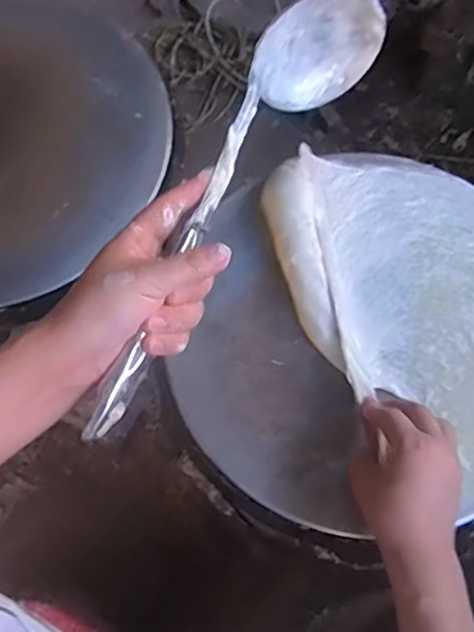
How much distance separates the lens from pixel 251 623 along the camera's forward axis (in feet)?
3.636

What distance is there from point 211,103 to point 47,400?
1428 mm

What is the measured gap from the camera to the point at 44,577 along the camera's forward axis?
1287mm

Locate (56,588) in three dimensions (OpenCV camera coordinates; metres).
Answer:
(-0.383, 0.580, 1.264)

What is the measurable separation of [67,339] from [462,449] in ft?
1.151

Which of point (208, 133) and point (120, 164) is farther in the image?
point (208, 133)

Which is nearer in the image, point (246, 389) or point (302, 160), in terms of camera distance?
point (246, 389)

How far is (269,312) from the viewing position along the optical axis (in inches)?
22.10

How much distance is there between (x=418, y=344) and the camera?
544 mm

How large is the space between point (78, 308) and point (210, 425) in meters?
0.219

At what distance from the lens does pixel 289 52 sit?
43.9cm

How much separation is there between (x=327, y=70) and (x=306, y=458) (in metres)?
0.303

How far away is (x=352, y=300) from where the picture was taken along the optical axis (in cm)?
55.6

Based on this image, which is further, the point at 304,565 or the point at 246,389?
the point at 304,565

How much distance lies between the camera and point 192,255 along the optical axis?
0.357 metres

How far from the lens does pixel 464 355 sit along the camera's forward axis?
0.541 metres

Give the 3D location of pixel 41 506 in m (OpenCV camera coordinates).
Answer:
(-0.426, 0.417, 1.314)

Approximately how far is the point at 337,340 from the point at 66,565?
1.031m

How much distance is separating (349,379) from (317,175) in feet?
0.693

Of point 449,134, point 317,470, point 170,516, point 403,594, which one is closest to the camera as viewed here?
point 403,594

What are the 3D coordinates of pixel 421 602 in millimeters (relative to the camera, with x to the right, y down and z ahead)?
(118, 184, 376)

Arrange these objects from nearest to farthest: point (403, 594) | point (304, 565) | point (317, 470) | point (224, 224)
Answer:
point (403, 594) < point (317, 470) < point (224, 224) < point (304, 565)

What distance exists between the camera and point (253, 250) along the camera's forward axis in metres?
0.587
